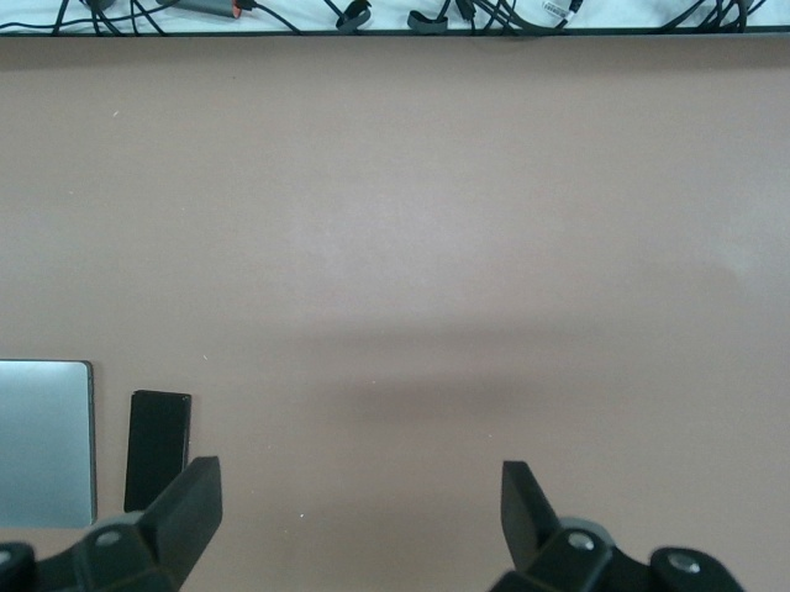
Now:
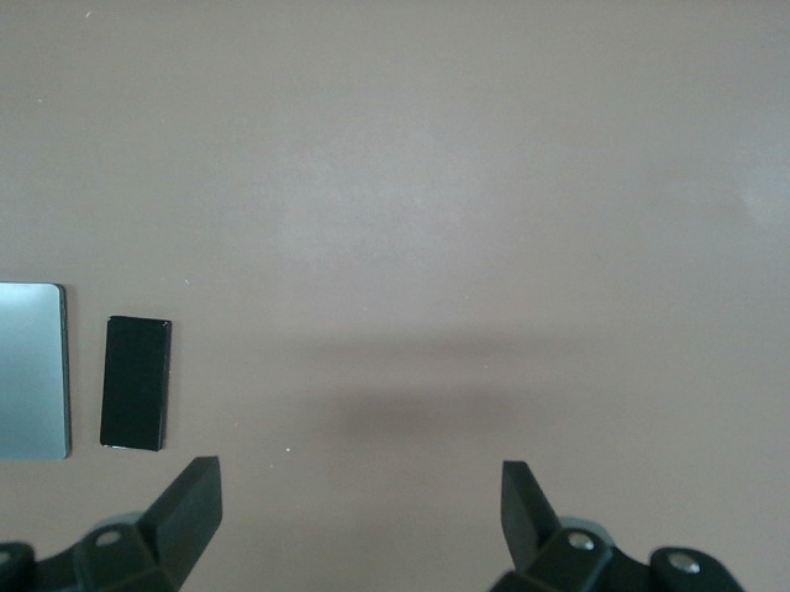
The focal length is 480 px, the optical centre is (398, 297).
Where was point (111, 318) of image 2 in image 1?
[135, 393]
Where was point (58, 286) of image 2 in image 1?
[86, 363]
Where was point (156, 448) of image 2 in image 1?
hidden
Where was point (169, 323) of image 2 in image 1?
[189, 397]
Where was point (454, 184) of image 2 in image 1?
[457, 263]
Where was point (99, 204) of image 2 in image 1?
[124, 286]
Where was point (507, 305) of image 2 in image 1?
[510, 376]
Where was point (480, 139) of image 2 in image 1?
[481, 221]
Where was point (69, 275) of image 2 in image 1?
[96, 354]
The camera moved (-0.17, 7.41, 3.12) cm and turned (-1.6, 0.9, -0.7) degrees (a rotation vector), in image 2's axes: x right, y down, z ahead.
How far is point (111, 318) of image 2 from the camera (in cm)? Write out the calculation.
In image 1: (135, 393)
Lens distortion: small
With the camera's turn undone = (135, 393) rotated by (1.6, -0.9, 0.7) degrees = (125, 377)
Parallax in y = 377 - 318 = 59 px
Pixels from centre = 377 - 297 = 80 px
Depth = (focal length · move down - pixels from centre · move ahead) / parallax = (480 · 7.41 - 80 · 3.12) / 59 = (3556.8 - 249.6) / 59 = 3307.2 / 59 = 56.1 cm
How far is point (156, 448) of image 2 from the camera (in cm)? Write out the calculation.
In image 1: hidden, so can't triangulate
Depth ≈ 56.7 cm
